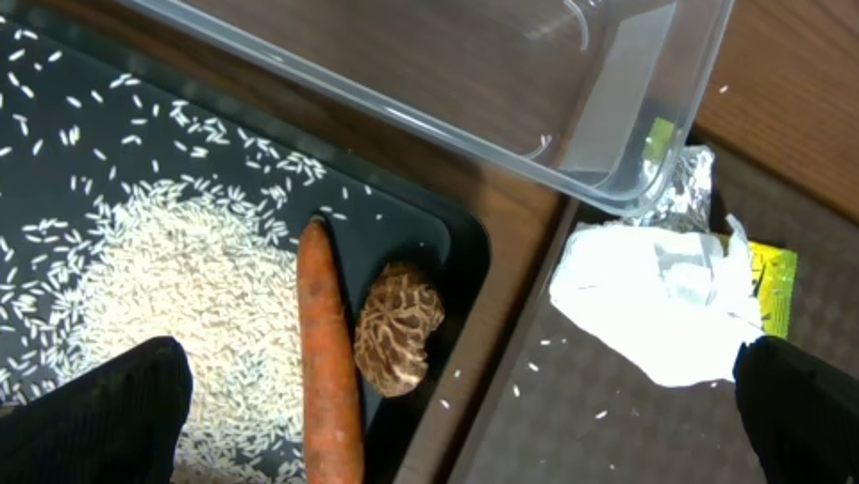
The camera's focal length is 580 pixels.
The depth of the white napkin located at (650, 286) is 0.308 m.
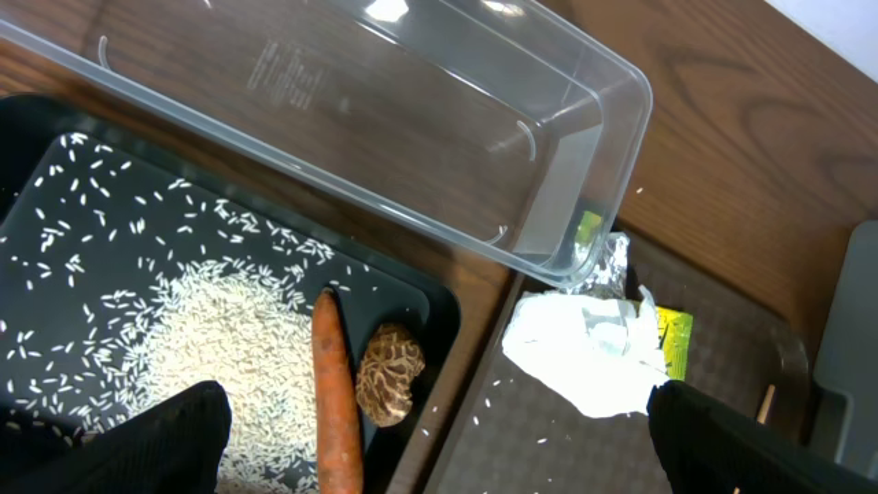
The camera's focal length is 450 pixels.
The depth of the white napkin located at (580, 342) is 0.309 m.
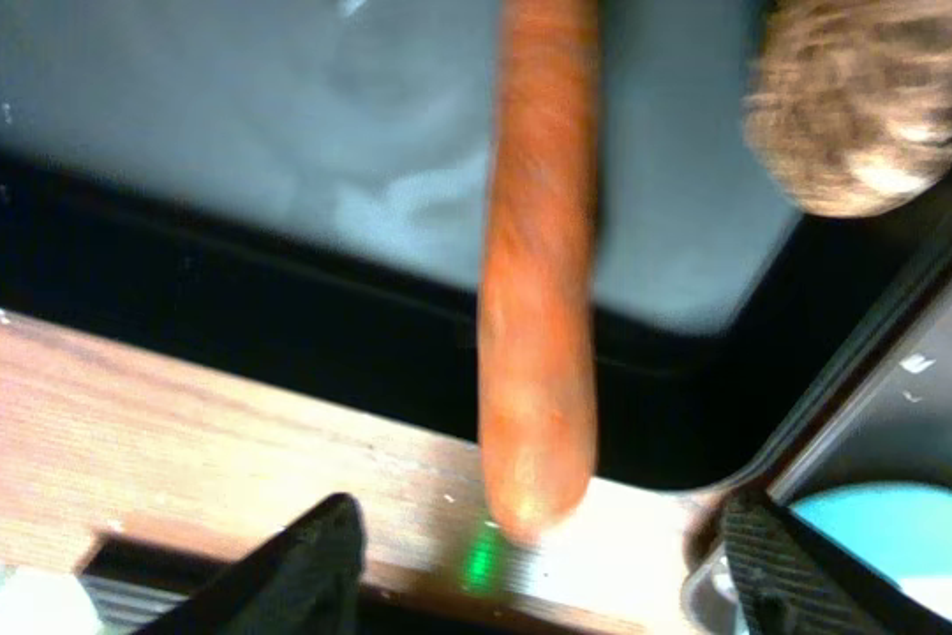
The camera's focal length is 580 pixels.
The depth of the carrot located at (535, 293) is 0.121 m.
